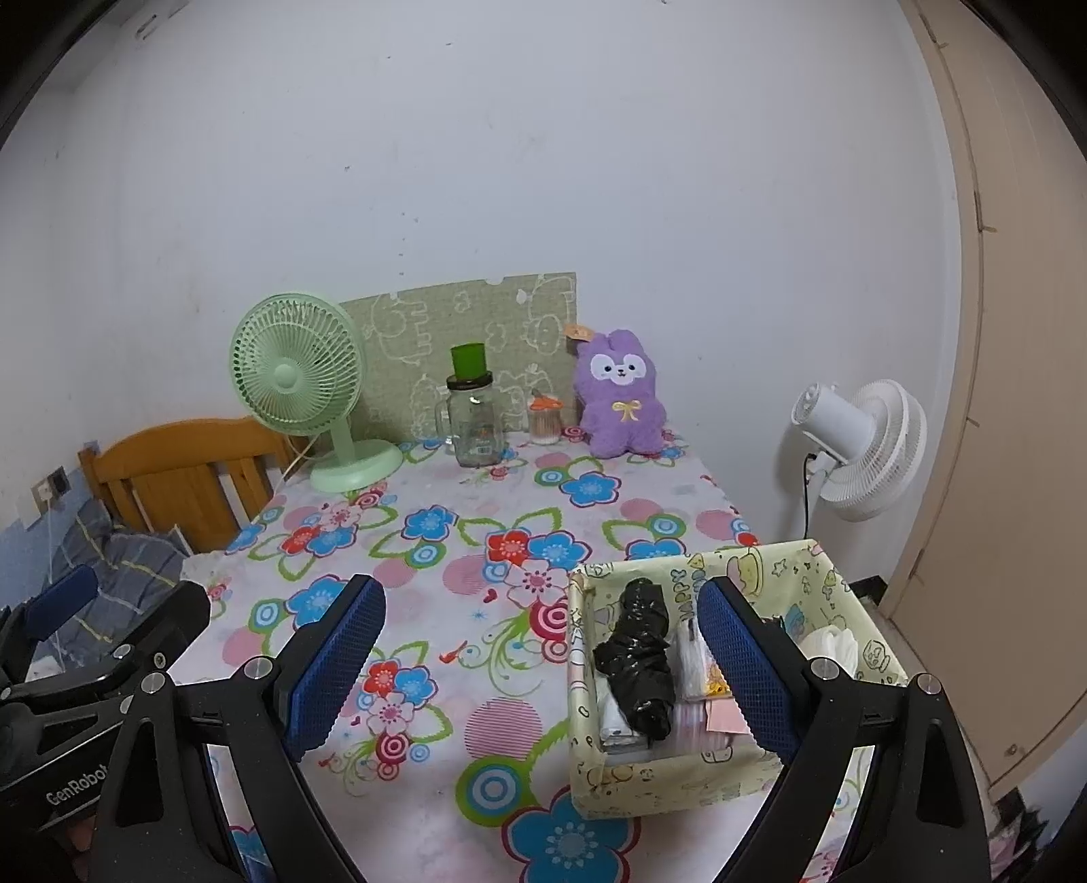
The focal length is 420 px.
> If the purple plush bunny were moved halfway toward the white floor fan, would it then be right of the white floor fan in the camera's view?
No.
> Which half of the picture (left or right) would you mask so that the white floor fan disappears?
Right.
